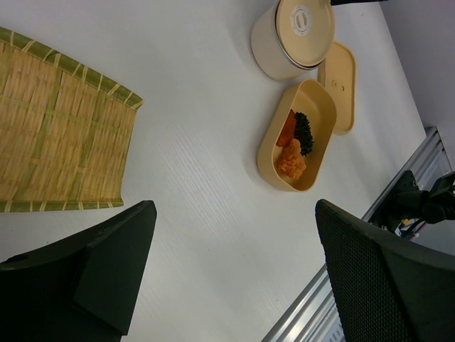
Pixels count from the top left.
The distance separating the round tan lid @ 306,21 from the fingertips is 37.8cm.
